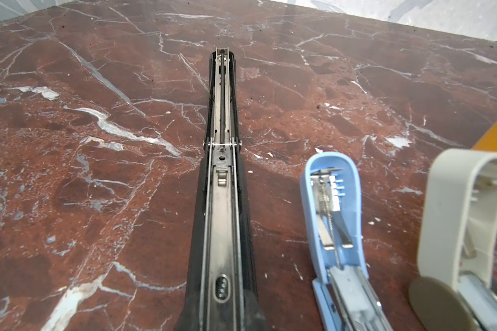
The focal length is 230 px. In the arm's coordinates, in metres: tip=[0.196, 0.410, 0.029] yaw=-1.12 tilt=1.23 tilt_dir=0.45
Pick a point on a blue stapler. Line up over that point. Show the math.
Blue stapler: at (332, 192)
Spot straight below the gripper: (215, 301)
Offset right in the image: about 0.062 m
Offset up in the image: about 0.047 m
Image right, in the arm's axes = (cos(yaw), sin(yaw)) = (cos(-1.12), sin(-1.12)) = (0.436, -0.900)
Image up, in the arm's axes = (-sin(yaw), cos(yaw)) = (0.900, 0.436)
Move = offset right * image right + offset up * image up = 0.062 * (0.436, -0.900) + 0.047 * (0.900, 0.436) = (0.069, -0.035) m
New position = tip + move = (0.196, 0.410) + (0.069, -0.035) = (0.265, 0.375) m
Distance to move = sqrt(0.069^2 + (-0.035)^2) = 0.077 m
Lined up already (within 0.02 m)? 0.077 >= 0.02, so no
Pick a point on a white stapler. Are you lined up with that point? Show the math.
White stapler: at (463, 206)
Spot straight below the gripper: (215, 301)
Offset right in the image: about 0.097 m
Offset up in the image: about 0.023 m
Image right, in the arm's axes = (cos(yaw), sin(yaw)) = (cos(-1.12), sin(-1.12)) = (0.436, -0.900)
Image up, in the arm's axes = (-sin(yaw), cos(yaw)) = (0.900, 0.436)
Move = offset right * image right + offset up * image up = 0.097 * (0.436, -0.900) + 0.023 * (0.900, 0.436) = (0.063, -0.077) m
New position = tip + move = (0.196, 0.410) + (0.063, -0.077) = (0.259, 0.333) m
Distance to move = sqrt(0.063^2 + (-0.077)^2) = 0.099 m
Lined up (within 0.02 m)? 0.099 >= 0.02, so no
